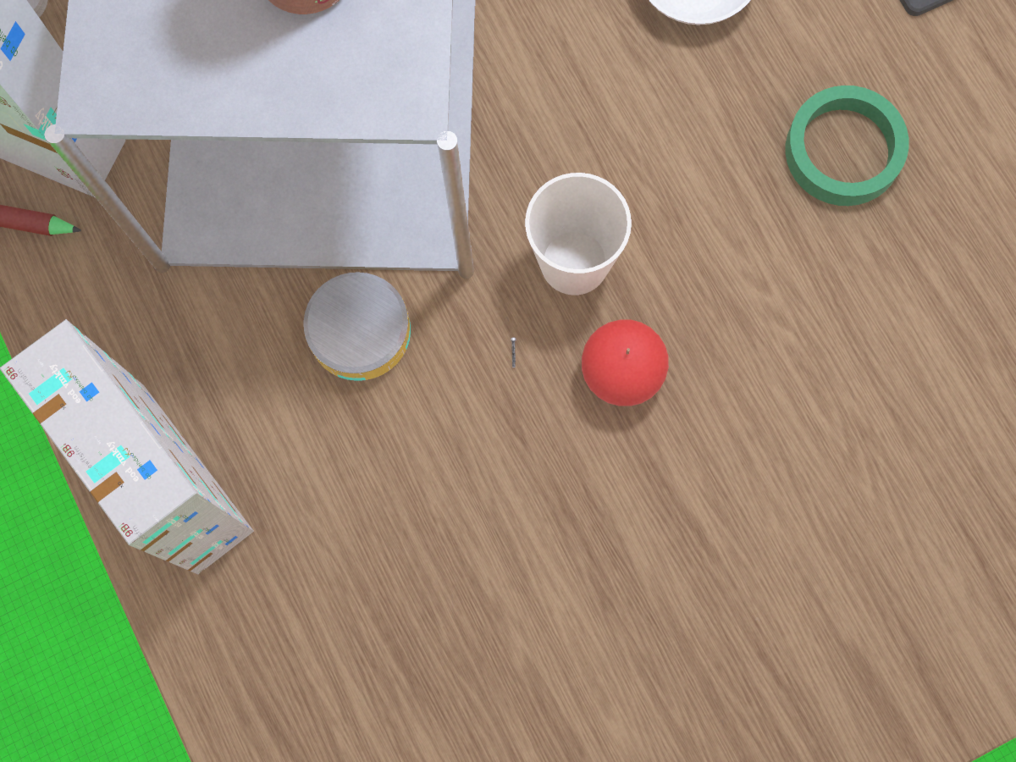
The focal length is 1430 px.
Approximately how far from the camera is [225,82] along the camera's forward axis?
938mm

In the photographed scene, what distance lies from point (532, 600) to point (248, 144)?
456 mm

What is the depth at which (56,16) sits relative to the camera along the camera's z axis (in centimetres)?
125.9

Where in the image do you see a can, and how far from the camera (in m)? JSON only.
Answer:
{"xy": [357, 326], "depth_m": 1.153}

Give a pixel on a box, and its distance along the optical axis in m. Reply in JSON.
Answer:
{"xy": [125, 450], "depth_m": 0.960}

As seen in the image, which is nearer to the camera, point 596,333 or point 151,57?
point 151,57

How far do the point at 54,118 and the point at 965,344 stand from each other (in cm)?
75.0

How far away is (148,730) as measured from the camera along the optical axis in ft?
5.618

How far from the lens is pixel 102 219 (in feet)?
3.985

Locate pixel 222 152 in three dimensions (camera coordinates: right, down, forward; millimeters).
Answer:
(-244, -195, 1220)

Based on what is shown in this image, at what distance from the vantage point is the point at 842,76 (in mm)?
1233

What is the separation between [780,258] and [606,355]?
0.190 m

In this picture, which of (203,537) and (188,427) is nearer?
(203,537)

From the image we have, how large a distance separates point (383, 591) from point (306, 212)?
32.6 cm

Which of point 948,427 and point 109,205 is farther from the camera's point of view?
point 948,427

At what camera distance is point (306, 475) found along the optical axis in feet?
3.810

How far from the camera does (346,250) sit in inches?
47.15

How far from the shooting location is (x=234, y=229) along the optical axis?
1.204 metres

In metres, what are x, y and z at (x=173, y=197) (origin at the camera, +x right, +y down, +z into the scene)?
(-0.284, -0.156, 1.211)
